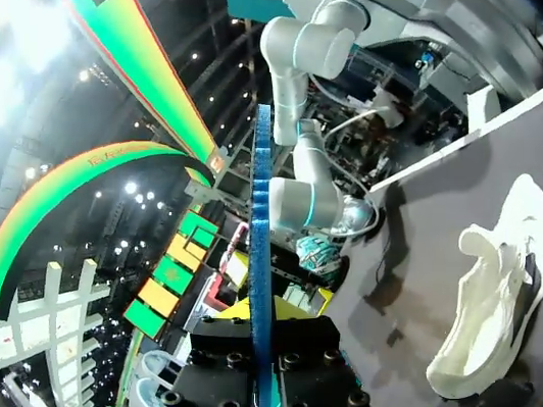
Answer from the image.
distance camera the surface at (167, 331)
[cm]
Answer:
Roughly 545.1 centimetres.
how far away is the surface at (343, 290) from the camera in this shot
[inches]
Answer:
Roughly 27.4 inches.
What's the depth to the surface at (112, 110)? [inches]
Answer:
Roughly 136.2 inches.
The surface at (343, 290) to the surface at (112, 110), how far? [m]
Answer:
Roughly 5.218 metres.
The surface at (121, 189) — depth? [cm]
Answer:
Roughly 442.3 centimetres.
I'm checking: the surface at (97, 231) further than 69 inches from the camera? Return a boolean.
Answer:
True
